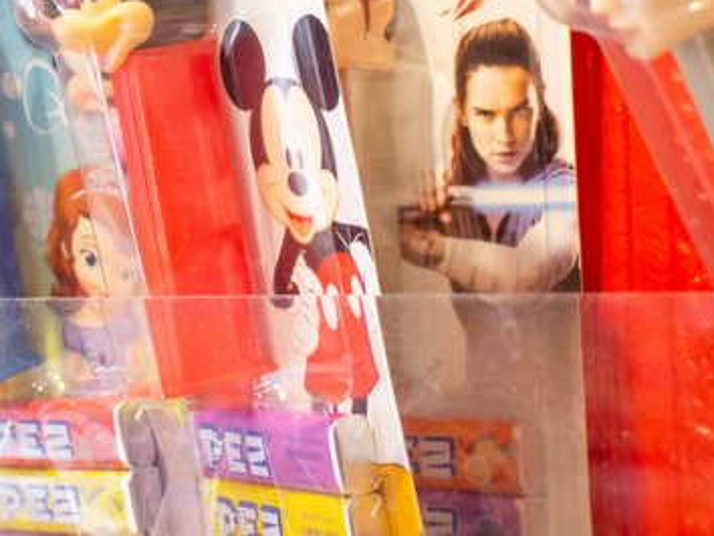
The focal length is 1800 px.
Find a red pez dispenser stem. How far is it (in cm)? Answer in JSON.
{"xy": [186, 220], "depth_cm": 38.3}
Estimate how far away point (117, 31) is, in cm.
37.3
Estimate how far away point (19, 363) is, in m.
0.407
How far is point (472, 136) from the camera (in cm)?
39.4
